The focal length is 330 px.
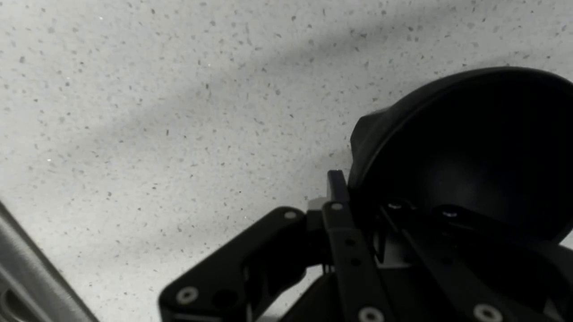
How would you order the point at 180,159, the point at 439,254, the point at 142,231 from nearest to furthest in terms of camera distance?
the point at 439,254, the point at 180,159, the point at 142,231

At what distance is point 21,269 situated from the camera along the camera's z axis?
0.248 metres

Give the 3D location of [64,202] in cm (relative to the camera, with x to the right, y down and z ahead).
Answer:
(-15.5, 3.1, 22.5)

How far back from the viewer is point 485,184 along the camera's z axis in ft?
0.593

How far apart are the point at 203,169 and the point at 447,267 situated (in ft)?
0.540

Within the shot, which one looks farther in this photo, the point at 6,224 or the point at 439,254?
the point at 6,224

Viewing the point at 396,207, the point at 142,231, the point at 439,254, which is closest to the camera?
the point at 439,254

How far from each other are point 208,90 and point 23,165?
0.438ft

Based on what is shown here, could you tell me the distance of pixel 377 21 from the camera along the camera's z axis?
0.177 m

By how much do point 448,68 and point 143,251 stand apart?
24.3cm

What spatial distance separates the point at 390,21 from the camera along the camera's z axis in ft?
0.581

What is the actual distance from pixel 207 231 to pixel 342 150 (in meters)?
0.114

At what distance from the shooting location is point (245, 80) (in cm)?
19.0

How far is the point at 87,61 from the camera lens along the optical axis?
183mm

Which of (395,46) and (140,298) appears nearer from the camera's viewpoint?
(395,46)

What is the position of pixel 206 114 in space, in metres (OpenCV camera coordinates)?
(-0.050, -0.026, 0.198)

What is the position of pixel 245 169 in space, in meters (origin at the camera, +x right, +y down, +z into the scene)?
(-0.029, 0.008, 0.216)

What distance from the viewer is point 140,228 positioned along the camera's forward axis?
0.774 ft

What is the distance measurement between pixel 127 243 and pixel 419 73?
0.758ft

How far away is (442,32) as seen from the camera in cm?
18.0

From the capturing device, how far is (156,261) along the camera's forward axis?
9.86 inches

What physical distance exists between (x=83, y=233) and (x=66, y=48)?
0.132 meters

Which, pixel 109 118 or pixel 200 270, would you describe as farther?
pixel 109 118
